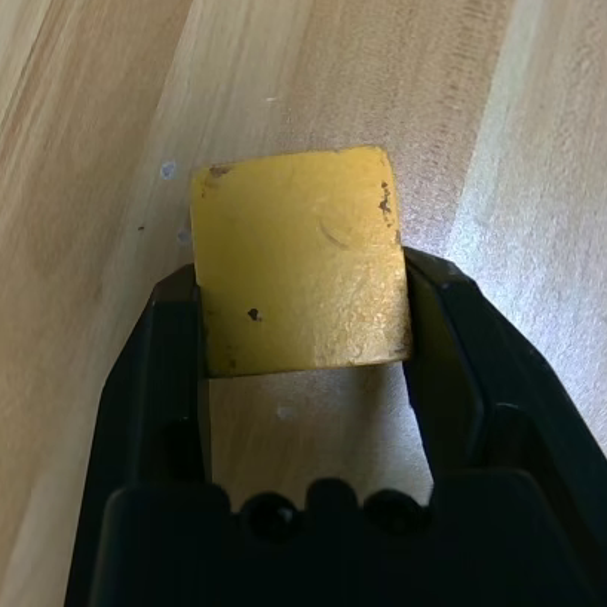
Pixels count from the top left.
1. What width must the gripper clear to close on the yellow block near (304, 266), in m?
0.038 m
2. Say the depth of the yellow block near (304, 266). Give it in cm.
10.9 cm
